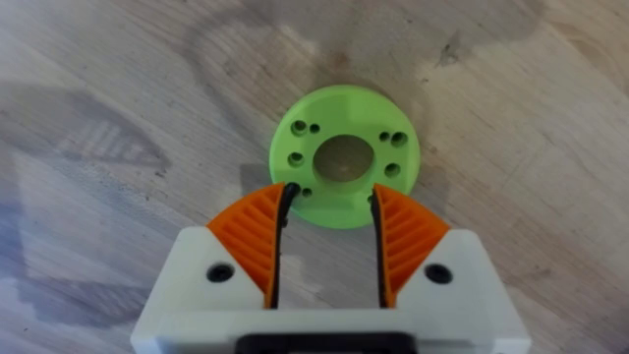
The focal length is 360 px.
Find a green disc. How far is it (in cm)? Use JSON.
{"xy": [344, 109], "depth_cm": 19.7}
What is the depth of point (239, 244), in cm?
15.5
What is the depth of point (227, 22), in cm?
19.4
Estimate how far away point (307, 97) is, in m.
0.200
